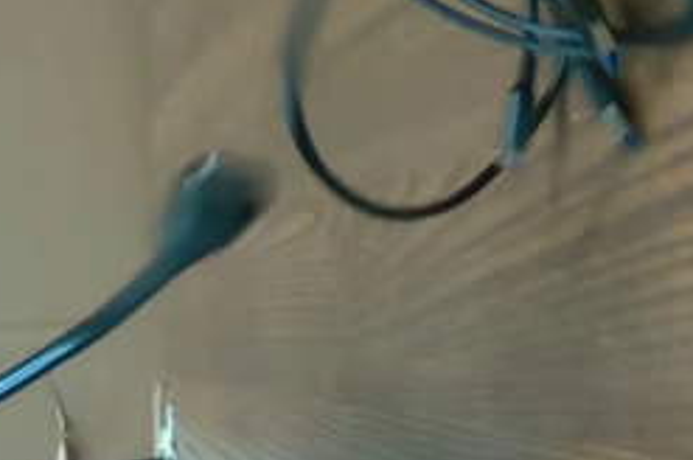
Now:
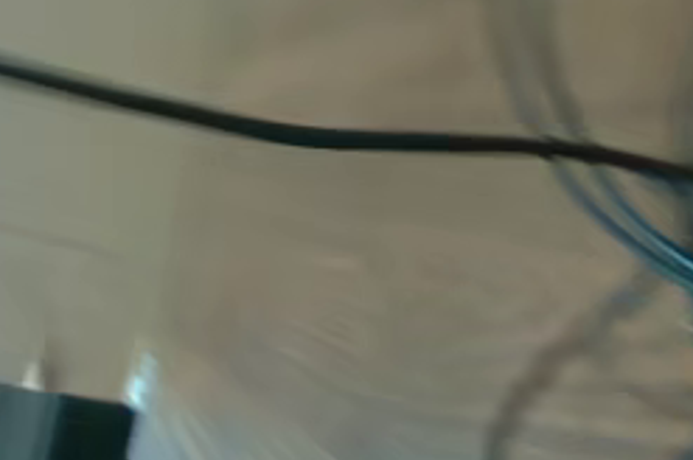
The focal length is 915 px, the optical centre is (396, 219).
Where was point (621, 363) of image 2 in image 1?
[533, 180]
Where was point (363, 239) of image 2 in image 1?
[303, 197]
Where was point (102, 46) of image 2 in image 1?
[30, 129]
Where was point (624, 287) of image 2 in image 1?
[516, 112]
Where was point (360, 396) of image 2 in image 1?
[342, 337]
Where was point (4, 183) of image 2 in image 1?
out of view
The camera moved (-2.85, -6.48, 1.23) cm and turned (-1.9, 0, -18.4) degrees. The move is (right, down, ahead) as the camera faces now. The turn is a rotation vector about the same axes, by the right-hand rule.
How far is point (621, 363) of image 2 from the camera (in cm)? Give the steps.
Match in image 1: (533, 180)
Lens distortion: small
With the camera's turn undone = (533, 180) rotated by (1.9, 0, 18.4) degrees = (543, 195)
Shift in y = 195 - 363 = -168 px
Pixels from centre = 195 - 219 = -24 px
Depth = (focal length × move down - pixels from centre × move ahead) / shift = (915 × (-6.48) - (-24) × 1.23) / (-168) = (-5929.2 - (-29.52)) / (-168) = -5899.68 / (-168) = 35.1 cm
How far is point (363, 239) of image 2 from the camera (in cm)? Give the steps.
Match in image 1: (303, 197)
Lens distortion: small
With the camera's turn undone = (303, 197) rotated by (1.9, 0, 18.4) degrees = (319, 139)
Shift in y = 139 - 239 = -100 px
Pixels from centre = 139 - 219 = -80 px
Depth = (focal length × move down - pixels from centre × move ahead) / shift = (915 × (-6.48) - (-80) × 1.23) / (-100) = (-5929.2 - (-98.4)) / (-100) = -5830.8 / (-100) = 58.3 cm
